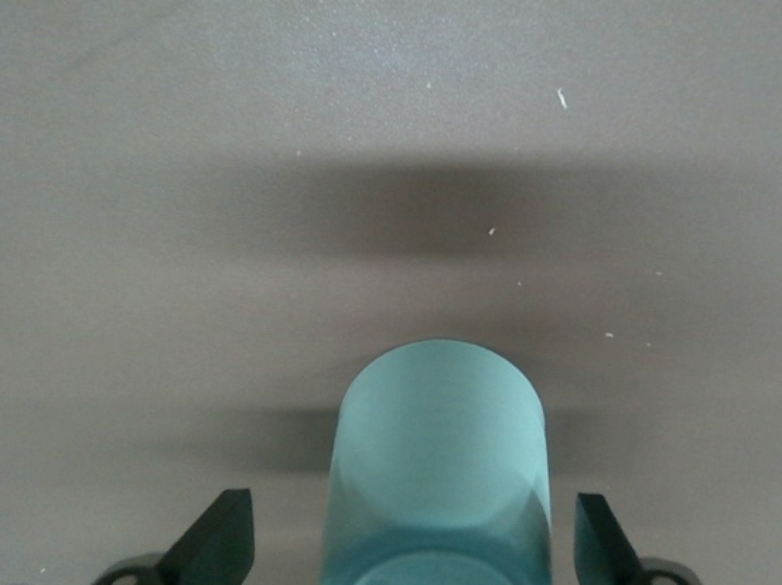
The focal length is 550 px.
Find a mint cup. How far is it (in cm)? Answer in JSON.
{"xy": [439, 524], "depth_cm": 11.9}
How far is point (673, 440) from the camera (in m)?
0.204
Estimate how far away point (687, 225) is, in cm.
17.7
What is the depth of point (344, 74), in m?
0.162
